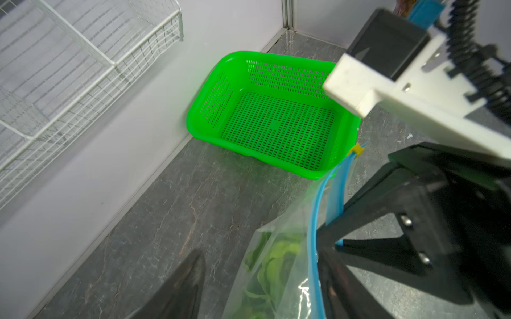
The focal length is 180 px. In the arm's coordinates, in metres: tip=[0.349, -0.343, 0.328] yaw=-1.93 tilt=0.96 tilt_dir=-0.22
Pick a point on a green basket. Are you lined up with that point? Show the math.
Green basket: pixel (263, 111)
Going straight down, the gripper lands at: (287, 256)
Error right in the image: about -0.039 m
Error up in the image: about 0.345 m
Image right, in the arm's axes = (cos(yaw), sin(yaw)) = (cos(-1.93), sin(-1.93)) = (-0.352, -0.936)
Image up, in the arm's axes = (-sin(yaw), cos(yaw)) = (0.936, -0.352)
Move = error right * image right + error up * image up = -0.039 * (-0.352, -0.936) + 0.345 * (0.936, -0.352) = (0.337, -0.085) m
Target = tip + move = (0.349, -0.343) + (0.337, -0.085) = (0.686, -0.428) m
Distance to move = sqrt(0.337^2 + (-0.085)^2) = 0.348 m
Lined up (within 0.02 m)? 0.348 >= 0.02, so no
